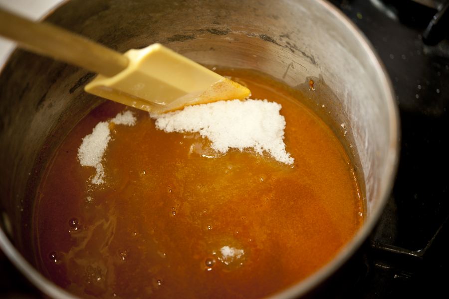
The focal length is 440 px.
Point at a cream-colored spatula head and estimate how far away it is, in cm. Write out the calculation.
Location: (164, 82)
Edges: (86, 85), (248, 90)
Span in pixels = √((248 − 86)² + (90 − 85)²) = 162 px
Physical span ≈ 8.0 cm
Distance from the camera = focal length × physical span / span in pixels = 440 × 8.0 / 162 = 21.7 cm
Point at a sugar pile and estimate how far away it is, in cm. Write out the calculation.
Location: (232, 125)
Edges: (149, 114), (283, 133)
Span in pixels = √((283 − 149)² + (133 − 114)²) = 135 px
Physical span ≈ 7.4 cm
Distance from the camera = focal length × physical span / span in pixels = 440 × 7.4 / 135 = 24.1 cm
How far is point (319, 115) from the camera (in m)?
0.250
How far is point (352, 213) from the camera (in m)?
0.221
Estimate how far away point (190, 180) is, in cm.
22.6
